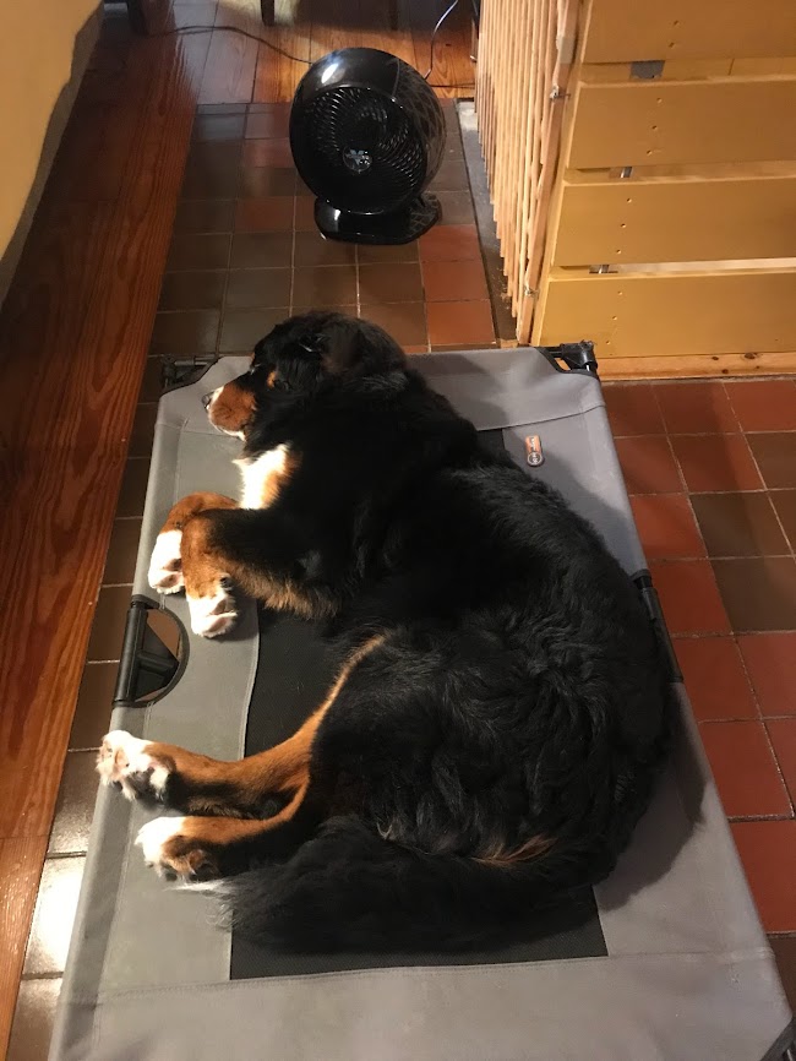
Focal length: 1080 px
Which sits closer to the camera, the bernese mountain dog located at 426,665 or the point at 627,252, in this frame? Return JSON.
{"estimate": "bernese mountain dog located at 426,665"}
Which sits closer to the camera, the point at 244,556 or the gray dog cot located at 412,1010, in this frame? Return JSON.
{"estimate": "gray dog cot located at 412,1010"}
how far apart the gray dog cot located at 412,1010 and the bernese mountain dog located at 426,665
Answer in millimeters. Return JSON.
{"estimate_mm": 414}
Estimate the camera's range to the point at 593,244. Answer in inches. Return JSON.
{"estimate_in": 79}
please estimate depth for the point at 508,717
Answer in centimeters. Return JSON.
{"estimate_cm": 130}
